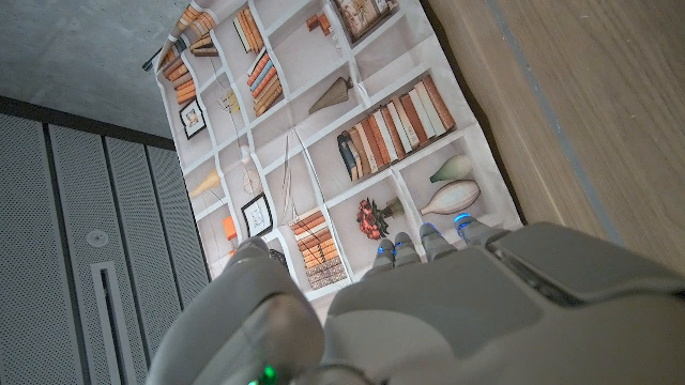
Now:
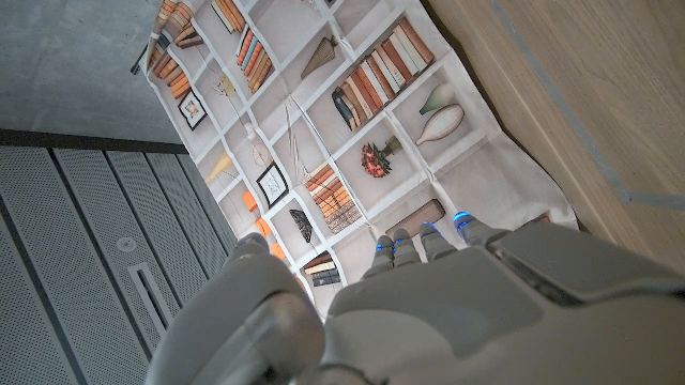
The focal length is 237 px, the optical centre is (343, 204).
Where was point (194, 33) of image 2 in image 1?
[210, 44]
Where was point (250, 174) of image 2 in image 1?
[236, 200]
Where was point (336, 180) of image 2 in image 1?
[326, 230]
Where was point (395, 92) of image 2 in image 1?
[406, 151]
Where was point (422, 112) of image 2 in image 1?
[432, 180]
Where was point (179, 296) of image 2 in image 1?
[140, 306]
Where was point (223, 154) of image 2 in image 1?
[212, 171]
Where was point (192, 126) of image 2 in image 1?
[188, 135]
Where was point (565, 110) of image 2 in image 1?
[616, 242]
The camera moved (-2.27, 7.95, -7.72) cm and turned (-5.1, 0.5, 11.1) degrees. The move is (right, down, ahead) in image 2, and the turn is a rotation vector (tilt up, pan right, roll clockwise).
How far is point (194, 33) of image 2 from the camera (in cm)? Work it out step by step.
Same point in image 1: (210, 44)
Lens distortion: small, but non-square pixels can throw off triangulation
Estimated depth ≈ 79.5 cm
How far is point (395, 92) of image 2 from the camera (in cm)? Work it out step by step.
Same point in image 1: (406, 151)
Lens distortion: small, but non-square pixels can throw off triangulation
Estimated depth ≈ 59.9 cm
